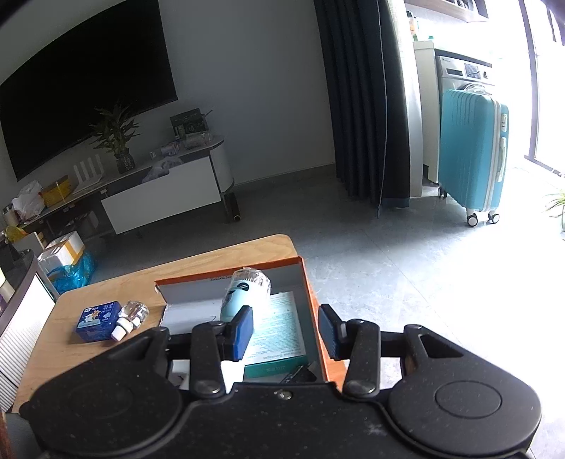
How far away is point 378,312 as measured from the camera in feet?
2.55

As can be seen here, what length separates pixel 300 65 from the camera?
50.09 inches

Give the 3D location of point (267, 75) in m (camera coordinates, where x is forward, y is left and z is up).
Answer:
(1.285, 0.097, 0.997)

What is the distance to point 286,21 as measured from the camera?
43.45 inches

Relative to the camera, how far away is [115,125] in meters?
1.07

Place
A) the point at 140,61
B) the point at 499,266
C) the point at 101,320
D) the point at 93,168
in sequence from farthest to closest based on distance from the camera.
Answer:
the point at 93,168
the point at 140,61
the point at 499,266
the point at 101,320

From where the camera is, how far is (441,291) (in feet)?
2.58

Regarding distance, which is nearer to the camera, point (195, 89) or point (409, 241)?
point (409, 241)

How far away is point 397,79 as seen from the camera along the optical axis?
873mm

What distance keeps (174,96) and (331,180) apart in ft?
3.60

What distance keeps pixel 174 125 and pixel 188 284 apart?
1295 mm

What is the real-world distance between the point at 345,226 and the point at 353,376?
1175mm

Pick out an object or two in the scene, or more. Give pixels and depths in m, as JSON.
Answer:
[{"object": "teal suitcase", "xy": [471, 152], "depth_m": 0.881}, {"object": "light-blue bottle", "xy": [244, 293], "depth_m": 0.277}, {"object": "packet", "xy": [95, 320], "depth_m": 0.338}]

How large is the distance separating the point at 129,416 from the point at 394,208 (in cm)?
138.4

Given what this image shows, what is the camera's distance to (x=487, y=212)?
1.03 meters

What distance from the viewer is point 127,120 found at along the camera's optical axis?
116.5 cm

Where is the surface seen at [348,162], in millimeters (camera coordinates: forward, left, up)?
(1315, -338, 450)

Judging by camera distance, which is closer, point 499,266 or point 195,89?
point 499,266
